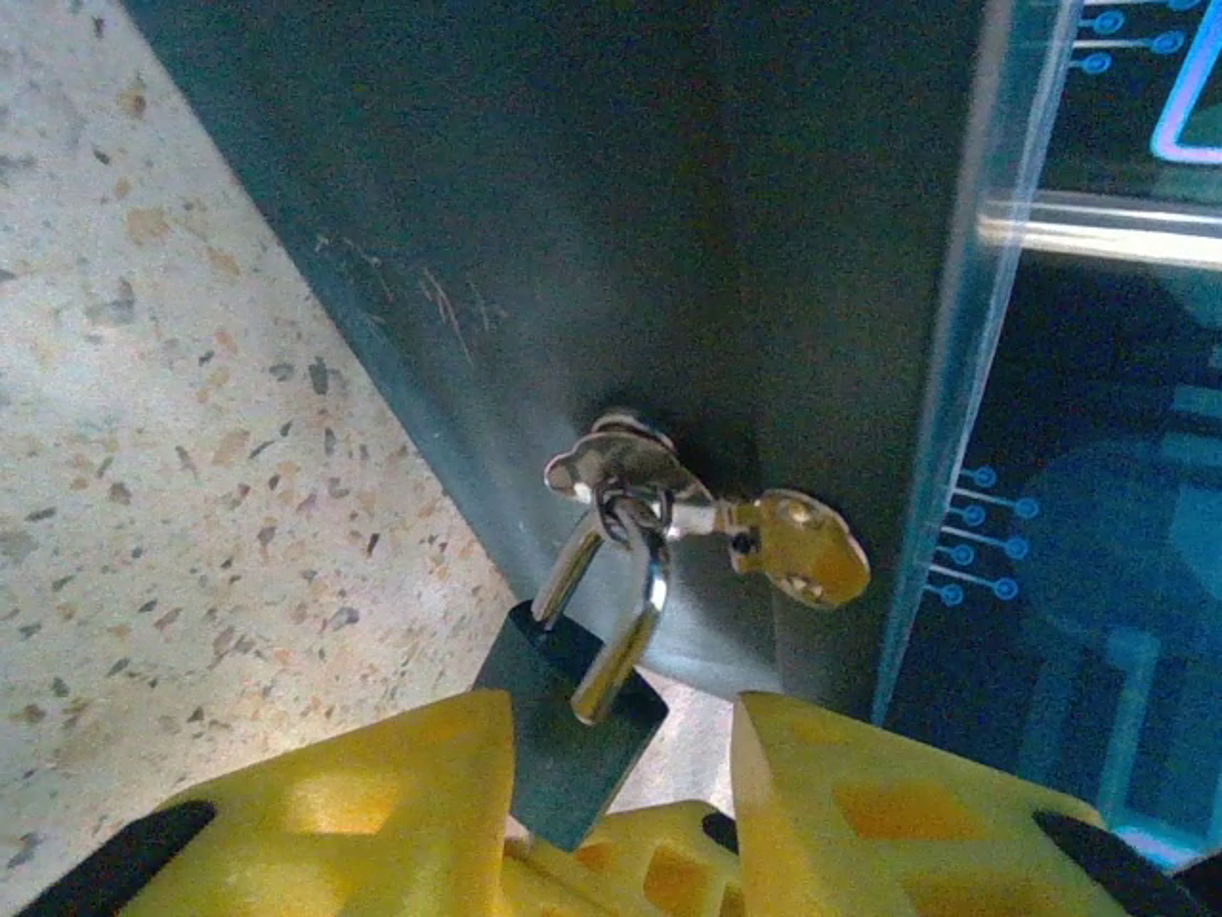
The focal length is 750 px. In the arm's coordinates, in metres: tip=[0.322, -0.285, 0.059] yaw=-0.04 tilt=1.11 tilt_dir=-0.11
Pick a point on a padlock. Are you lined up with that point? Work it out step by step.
Padlock: pixel (587, 715)
Going straight down, the gripper lands at: (605, 724)
Error right in the picture ≈ -0.002 m
Error up in the picture ≈ 0.005 m
Picture right, in the arm's axes = (cos(yaw), sin(yaw)) = (cos(-0.04), sin(-0.04)) = (0.999, -0.040)
Picture up, in the arm's axes = (-sin(yaw), cos(yaw)) = (0.040, 0.999)
Move = error right * picture right + error up * picture up = -0.002 * (0.999, -0.040) + 0.005 * (0.040, 0.999) = (-0.002, 0.005) m
New position = tip + move = (0.322, -0.285) + (-0.002, 0.005) = (0.320, -0.280) m
Length of the move = sqrt((-0.002)^2 + 0.005^2) = 0.005 m
Lined up (within 0.02 m)? 0.005 < 0.02, so yes
